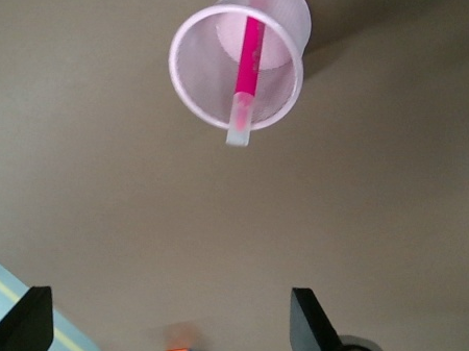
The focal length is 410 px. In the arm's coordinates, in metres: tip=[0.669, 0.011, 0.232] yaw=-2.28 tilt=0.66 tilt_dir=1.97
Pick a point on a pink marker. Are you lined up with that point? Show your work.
Pink marker: at (252, 43)
Where the gripper would land if it went straight down: (253, 110)
Gap right in the picture: about -0.009 m
Gap up in the picture: about 0.033 m
Picture right, in the arm's axes = (cos(yaw), sin(yaw)) = (cos(-2.28), sin(-2.28)) = (-0.651, -0.759)
Picture up, in the arm's axes = (-sin(yaw), cos(yaw)) = (0.759, -0.651)
Move = gap right * picture right + gap up * picture up = -0.009 * (-0.651, -0.759) + 0.033 * (0.759, -0.651) = (0.031, -0.015) m
Target = tip + move = (0.669, 0.011) + (0.031, -0.015) = (0.700, -0.004) m
Distance to move = sqrt(0.031^2 + (-0.015)^2) = 0.034 m
Lined up (within 0.02 m)? 0.034 >= 0.02, so no
